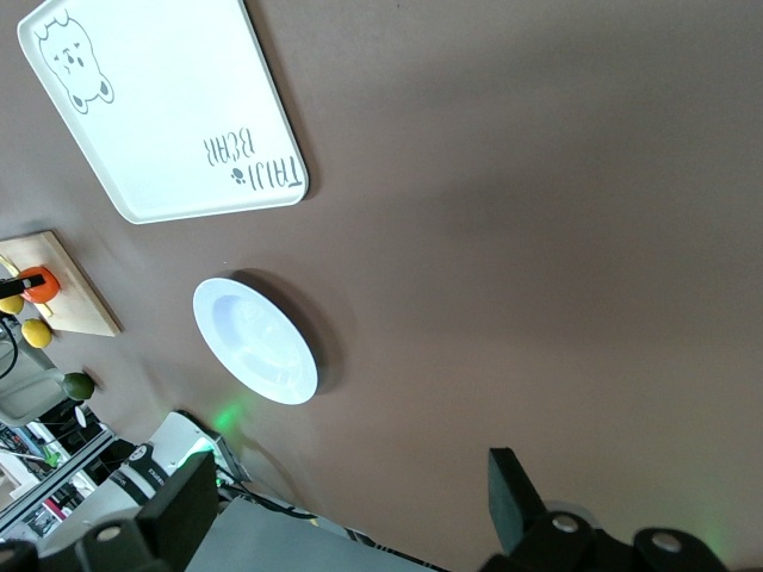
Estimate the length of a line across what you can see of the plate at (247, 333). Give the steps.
True span ≈ 21.6 cm
Opposite edges: (199, 285), (310, 396)
Span in pixels = √((310 − 199)² + (396 − 285)²) = 157 px
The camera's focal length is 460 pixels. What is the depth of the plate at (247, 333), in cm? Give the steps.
Depth = focal length × true span ÷ span in pixels = 460 × 21.6 ÷ 157 = 63.3 cm
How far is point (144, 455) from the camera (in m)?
0.954
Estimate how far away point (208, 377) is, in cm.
86.7
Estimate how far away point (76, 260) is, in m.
0.878
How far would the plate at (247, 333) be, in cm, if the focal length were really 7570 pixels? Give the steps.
Depth = focal length × true span ÷ span in pixels = 7570 × 21.6 ÷ 157 = 1041.5 cm
